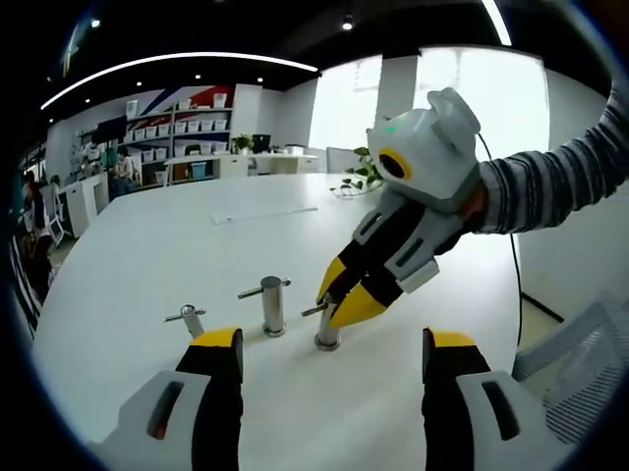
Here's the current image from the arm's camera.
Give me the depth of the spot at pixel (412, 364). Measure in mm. About 174 mm.
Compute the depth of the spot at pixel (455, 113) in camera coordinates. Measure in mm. About 87 mm.
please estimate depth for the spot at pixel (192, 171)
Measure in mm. About 3692 mm.
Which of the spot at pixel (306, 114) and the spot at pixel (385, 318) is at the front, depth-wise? The spot at pixel (385, 318).
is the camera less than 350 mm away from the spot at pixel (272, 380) Yes.
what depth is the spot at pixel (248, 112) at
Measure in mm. About 4443 mm.
